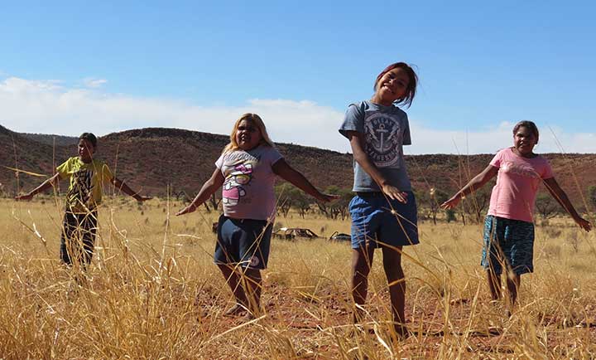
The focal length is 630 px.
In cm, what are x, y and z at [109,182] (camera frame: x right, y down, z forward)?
(-147, 2, 492)

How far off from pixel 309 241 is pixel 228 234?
8183 mm

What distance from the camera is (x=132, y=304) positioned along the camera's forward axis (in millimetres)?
2580

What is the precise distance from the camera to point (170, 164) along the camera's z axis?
181 feet

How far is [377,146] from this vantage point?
3545mm

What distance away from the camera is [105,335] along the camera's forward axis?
257cm

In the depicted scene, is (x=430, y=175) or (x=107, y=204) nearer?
(x=107, y=204)

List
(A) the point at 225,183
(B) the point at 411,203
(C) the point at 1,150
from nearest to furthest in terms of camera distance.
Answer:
(B) the point at 411,203 → (A) the point at 225,183 → (C) the point at 1,150

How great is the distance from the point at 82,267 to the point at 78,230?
22 centimetres

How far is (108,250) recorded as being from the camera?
307 cm

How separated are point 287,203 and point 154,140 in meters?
30.8

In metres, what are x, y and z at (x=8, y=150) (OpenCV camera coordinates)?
(-21.10, -2.14, 46.03)

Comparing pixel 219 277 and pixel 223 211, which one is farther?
pixel 219 277

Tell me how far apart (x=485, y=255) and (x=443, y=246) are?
774cm

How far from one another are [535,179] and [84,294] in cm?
300

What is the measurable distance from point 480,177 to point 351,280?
1515 millimetres

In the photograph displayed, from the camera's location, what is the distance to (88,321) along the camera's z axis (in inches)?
101

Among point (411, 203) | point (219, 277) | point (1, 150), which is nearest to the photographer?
point (411, 203)

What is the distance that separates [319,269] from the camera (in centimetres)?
625

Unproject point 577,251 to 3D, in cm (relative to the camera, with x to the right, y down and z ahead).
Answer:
(516, 132, 1166)

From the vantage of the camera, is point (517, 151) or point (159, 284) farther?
point (517, 151)

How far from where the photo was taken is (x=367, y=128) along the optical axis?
3553 mm

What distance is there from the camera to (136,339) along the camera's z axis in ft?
8.02
